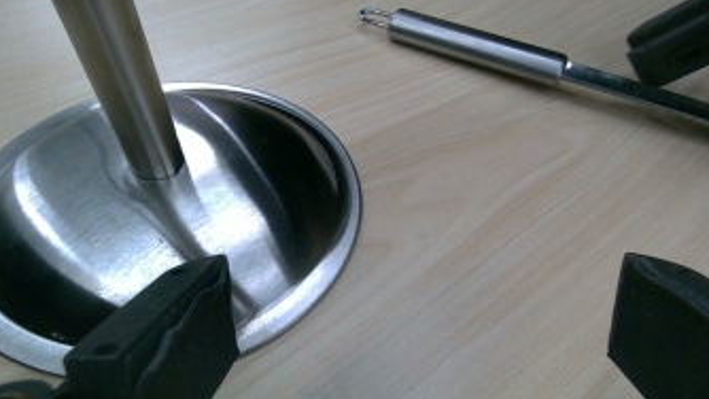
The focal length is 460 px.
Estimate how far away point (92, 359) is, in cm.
6.1
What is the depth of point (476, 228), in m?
0.189
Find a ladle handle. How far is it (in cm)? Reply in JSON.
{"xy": [100, 20], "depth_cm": 11.7}
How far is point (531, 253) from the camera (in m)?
0.185
